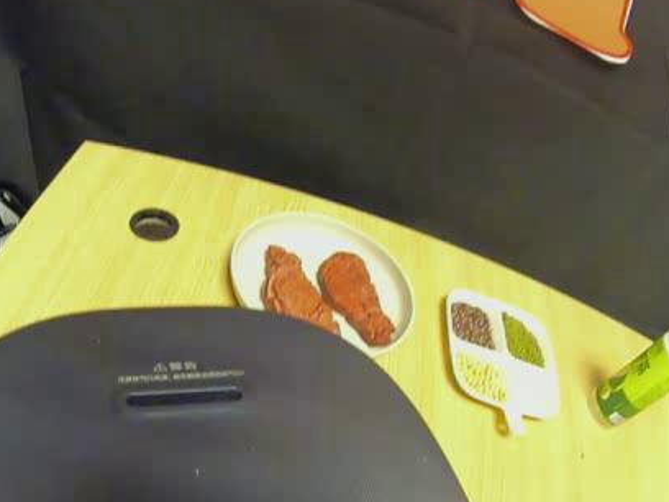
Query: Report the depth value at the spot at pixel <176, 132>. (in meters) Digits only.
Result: 0.714
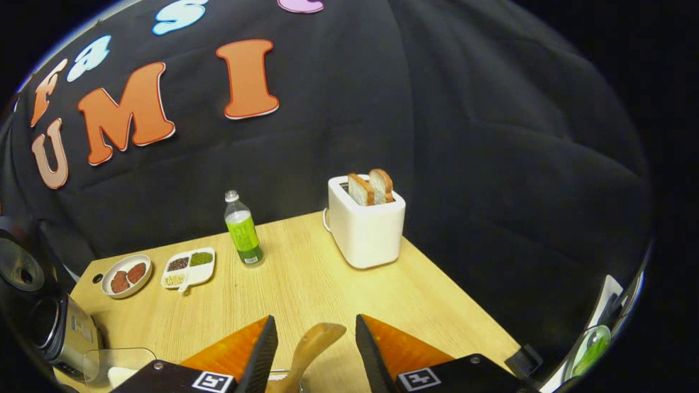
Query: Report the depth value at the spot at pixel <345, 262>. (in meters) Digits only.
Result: 0.505
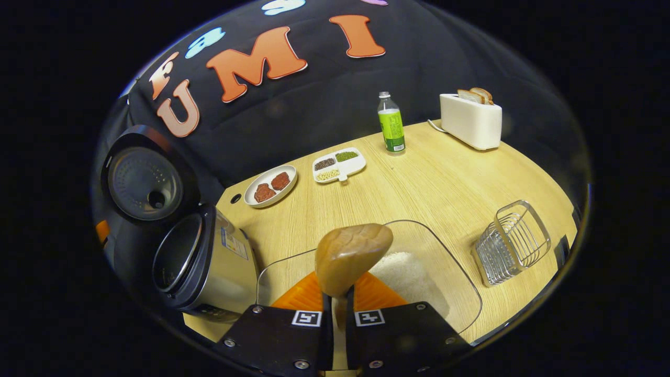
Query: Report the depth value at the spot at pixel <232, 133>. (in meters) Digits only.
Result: 0.584
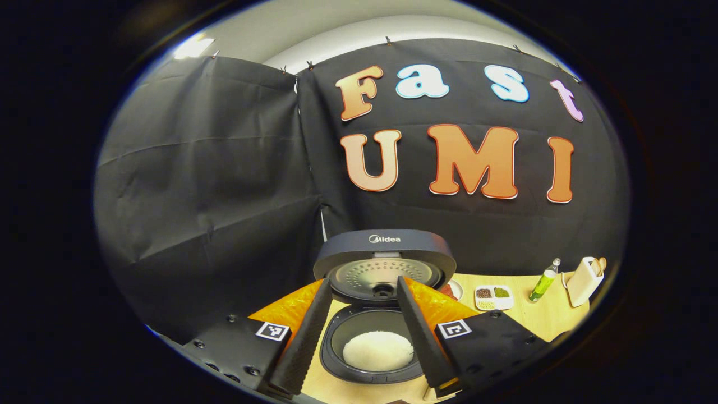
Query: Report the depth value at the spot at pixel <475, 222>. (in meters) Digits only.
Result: 0.601
